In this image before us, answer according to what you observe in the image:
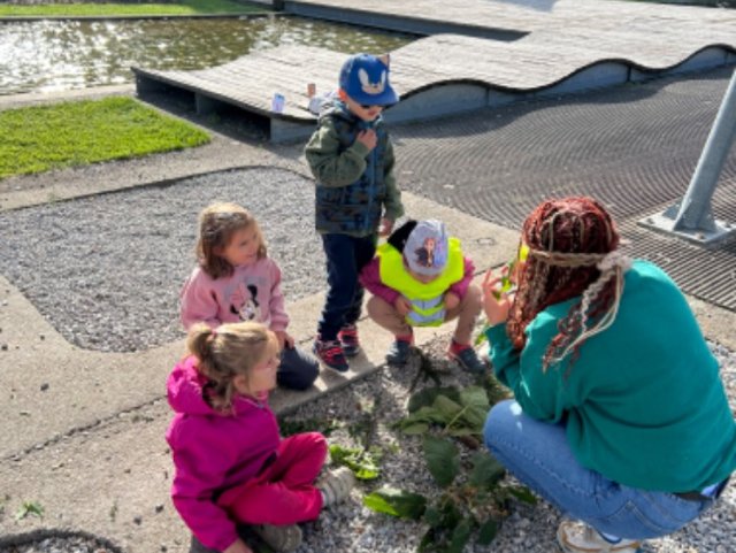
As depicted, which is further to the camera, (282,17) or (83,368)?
(282,17)

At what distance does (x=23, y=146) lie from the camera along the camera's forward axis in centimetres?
752

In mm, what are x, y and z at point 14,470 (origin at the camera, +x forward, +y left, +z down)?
(3094, 1516, 833)

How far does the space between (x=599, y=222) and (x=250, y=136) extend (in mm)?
6411

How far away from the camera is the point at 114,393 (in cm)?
364

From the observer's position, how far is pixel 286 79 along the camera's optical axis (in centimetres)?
949

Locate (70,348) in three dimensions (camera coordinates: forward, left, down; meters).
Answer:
(4.05, 1.67, 0.41)

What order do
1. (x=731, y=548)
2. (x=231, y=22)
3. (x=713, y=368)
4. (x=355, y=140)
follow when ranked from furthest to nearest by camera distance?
(x=231, y=22), (x=355, y=140), (x=731, y=548), (x=713, y=368)

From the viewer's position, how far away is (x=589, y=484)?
2508 mm

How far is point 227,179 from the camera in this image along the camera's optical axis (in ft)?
22.6

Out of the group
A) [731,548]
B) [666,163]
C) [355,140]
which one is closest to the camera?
[731,548]

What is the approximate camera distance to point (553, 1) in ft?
63.7

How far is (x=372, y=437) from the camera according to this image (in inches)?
133

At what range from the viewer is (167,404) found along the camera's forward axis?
357cm

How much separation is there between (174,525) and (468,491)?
3.91 feet

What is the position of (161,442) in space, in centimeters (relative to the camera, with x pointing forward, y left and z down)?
(330, 94, 76)

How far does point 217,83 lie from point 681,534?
781 centimetres

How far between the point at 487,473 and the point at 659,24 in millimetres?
15406

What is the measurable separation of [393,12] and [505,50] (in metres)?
6.48

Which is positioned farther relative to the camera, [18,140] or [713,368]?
[18,140]

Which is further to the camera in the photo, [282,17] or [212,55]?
[282,17]

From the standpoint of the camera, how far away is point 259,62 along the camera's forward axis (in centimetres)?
1057

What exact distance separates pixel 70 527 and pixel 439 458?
1.49 m
